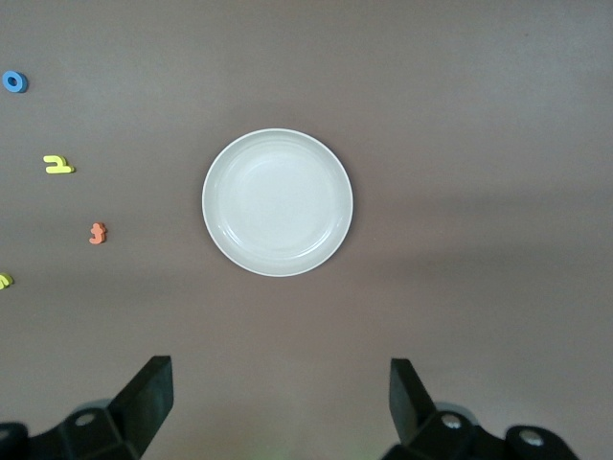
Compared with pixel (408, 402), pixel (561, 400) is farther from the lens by 18.7 in.
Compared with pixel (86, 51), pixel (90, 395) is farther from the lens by 5.5 in.
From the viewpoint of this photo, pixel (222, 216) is 19.9 in away.
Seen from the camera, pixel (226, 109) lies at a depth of 18.8 in.
